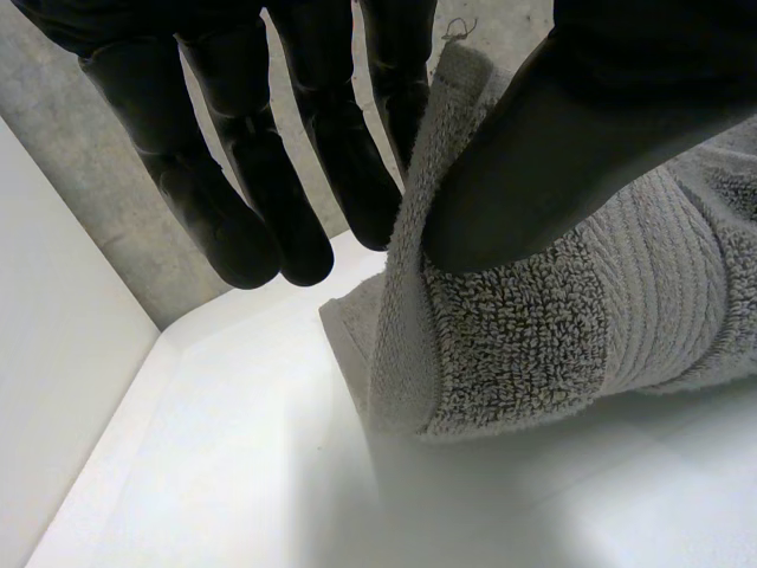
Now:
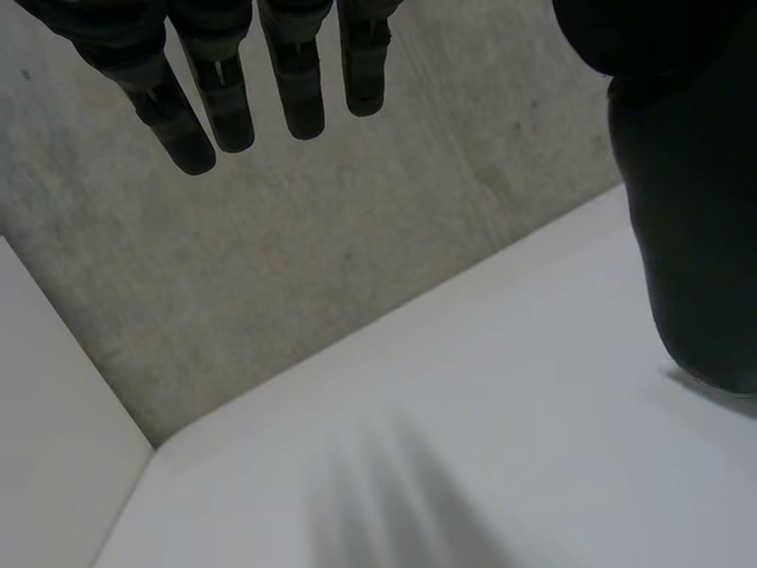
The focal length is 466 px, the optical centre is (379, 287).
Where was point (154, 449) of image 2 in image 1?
[159, 330]
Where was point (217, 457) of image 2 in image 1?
[218, 333]
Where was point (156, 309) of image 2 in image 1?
[156, 196]
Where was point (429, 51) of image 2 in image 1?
out of view
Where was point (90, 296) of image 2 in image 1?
[90, 180]
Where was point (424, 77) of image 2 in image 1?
out of view
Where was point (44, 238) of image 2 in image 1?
[39, 118]
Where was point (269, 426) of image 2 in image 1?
[267, 307]
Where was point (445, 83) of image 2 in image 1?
out of view
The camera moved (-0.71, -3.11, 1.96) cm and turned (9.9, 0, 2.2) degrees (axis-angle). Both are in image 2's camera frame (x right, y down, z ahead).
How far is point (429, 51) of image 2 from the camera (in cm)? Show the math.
Match in image 1: out of view, so can't triangulate
Depth by eye ≈ 62.6 cm
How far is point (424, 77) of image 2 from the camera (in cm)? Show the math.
Match in image 1: out of view, so can't triangulate
Depth by eye ≈ 63.1 cm
